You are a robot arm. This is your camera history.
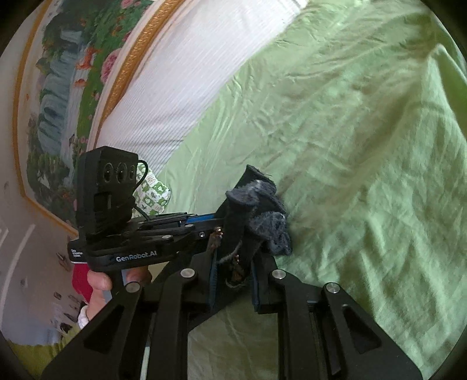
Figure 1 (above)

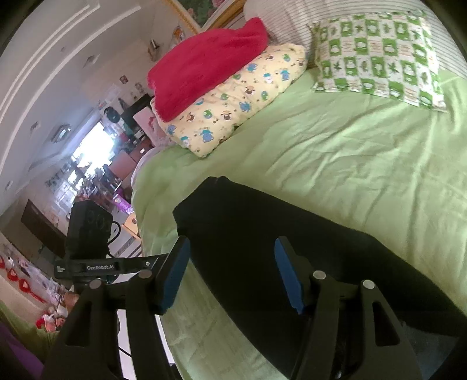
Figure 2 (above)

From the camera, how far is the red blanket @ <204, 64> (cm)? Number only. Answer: 40.1
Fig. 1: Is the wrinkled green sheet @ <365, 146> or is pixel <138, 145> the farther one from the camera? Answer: pixel <138, 145>
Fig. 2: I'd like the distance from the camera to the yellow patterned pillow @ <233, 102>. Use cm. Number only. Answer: 44.5
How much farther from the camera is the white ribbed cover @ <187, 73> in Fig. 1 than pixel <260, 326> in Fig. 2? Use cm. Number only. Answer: 32.3
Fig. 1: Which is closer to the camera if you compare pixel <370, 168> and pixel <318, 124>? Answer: pixel <370, 168>
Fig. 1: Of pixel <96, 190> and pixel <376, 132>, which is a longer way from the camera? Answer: pixel <96, 190>
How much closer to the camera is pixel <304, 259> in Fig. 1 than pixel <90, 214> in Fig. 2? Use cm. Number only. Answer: 9.1
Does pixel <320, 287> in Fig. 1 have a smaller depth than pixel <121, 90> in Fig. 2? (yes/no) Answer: Yes.
